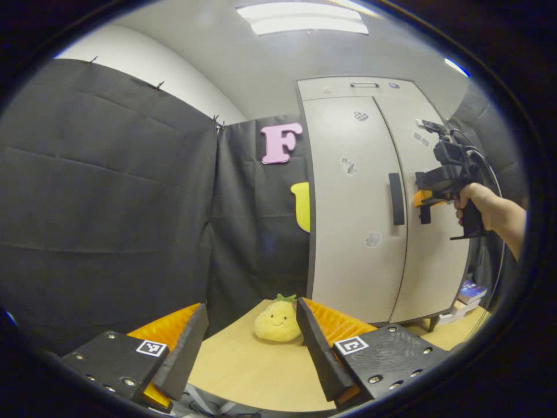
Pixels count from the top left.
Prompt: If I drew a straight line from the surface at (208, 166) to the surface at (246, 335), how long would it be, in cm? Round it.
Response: Close to 115 cm.

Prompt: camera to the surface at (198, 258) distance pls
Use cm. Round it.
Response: The surface at (198, 258) sits about 98 cm away.

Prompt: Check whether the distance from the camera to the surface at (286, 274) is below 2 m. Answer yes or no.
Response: Yes.

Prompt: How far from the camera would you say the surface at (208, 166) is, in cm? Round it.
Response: Maybe 117 cm.

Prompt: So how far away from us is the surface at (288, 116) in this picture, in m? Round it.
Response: Somewhere near 1.28 m.

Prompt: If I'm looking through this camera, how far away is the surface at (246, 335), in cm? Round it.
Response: Depth: 58 cm.

